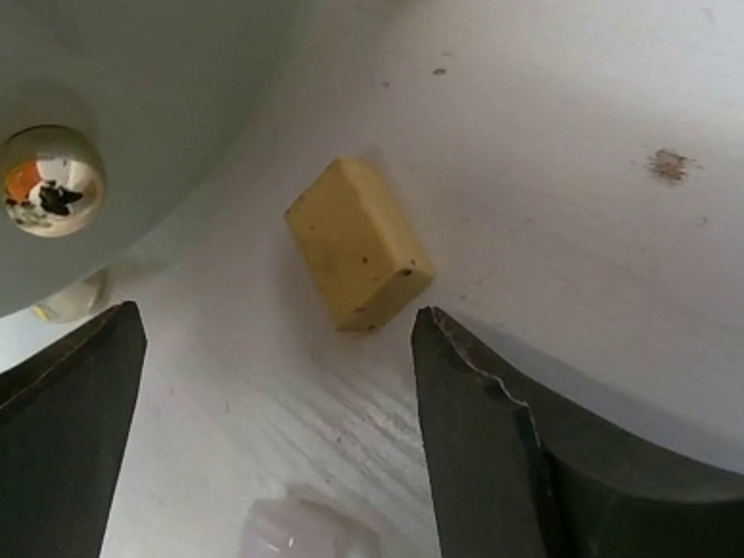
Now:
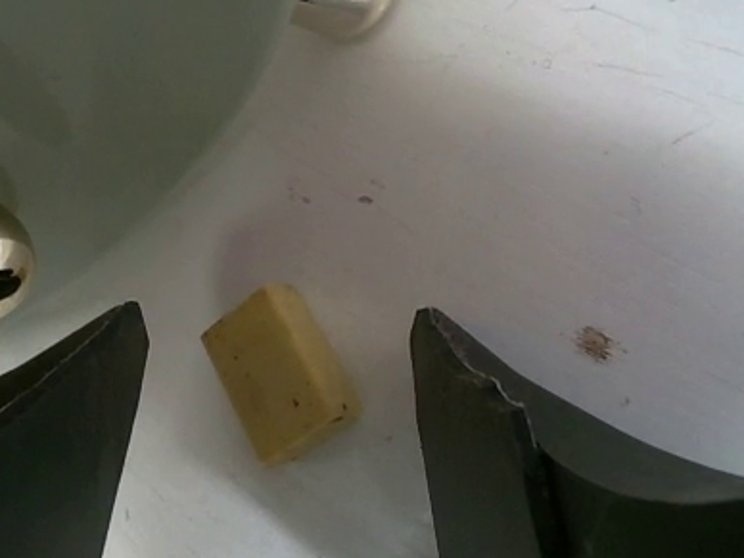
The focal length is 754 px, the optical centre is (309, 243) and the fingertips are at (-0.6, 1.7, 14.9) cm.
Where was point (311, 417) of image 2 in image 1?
[379, 270]
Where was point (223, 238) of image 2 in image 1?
[310, 130]
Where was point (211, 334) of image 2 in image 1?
[292, 210]
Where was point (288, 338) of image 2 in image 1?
[358, 200]
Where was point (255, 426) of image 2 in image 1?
[328, 288]
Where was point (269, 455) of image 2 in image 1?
[340, 314]
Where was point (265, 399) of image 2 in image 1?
[337, 262]
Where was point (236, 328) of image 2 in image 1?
[314, 201]
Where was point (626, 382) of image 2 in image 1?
[702, 200]
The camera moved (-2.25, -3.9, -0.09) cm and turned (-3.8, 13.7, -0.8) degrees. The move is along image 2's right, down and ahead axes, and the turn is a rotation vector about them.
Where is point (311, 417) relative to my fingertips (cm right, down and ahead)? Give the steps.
In image 1: (379, 270)
Lens distortion: small
With the camera's turn undone = (379, 270) rotated by (3.8, -13.7, 0.8) degrees = (198, 219)
Parallax in y = 219 − 417 = -198 px
Pixels from centre = 219 − 243 = -24 px
Depth = (focal length × move down − pixels from centre × move ahead) ÷ parallax = (754 × (-3.9) − (-24) × (-0.09)) ÷ (-198) = (-2940.6 − 2.16) ÷ (-198) = -2942.76 ÷ (-198) = 14.9 cm
Right of the camera = (x − centre x) × depth ÷ focal length = (311 − 309) × 14.9 ÷ 754 = 0.0 cm
Down from the camera = (y − centre y) × depth ÷ focal length = (417 − 243) × 14.9 ÷ 754 = 3.4 cm
From the fingertips = (right, down, depth) − fingertips = (0.0, 3.4, 14.9) − (-0.6, 1.7, 14.9) = (0.6, 1.7, 0.0) cm
Would the fingertips close on that exact spot? yes
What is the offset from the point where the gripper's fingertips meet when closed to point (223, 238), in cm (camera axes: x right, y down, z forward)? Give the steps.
In image 1: (310, 130)
Lens distortion: small
With the camera's turn undone = (310, 130) rotated by (3.8, -13.7, 0.8) degrees = (127, 73)
Parallax in y = 73 − 238 = -165 px
Pixels from centre = 73 − 243 = -170 px
Depth = (focal length × move down − pixels from centre × move ahead) ÷ parallax = (754 × (-3.9) − (-170) × (-0.09)) ÷ (-165) = (-2940.6 − 15.3) ÷ (-165) = -2955.9 ÷ (-165) = 17.9 cm
Right of the camera = (x − centre x) × depth ÷ focal length = (223 − 309) × 17.9 ÷ 754 = -2.0 cm
Down from the camera = (y − centre y) × depth ÷ focal length = (238 − 243) × 17.9 ÷ 754 = -0.1 cm
From the fingertips = (right, down, depth) − fingertips = (-2.0, -0.1, 17.9) − (-0.6, 1.7, 14.9) = (-1.4, -1.8, 3.0) cm
Would the fingertips close on that exact spot? no
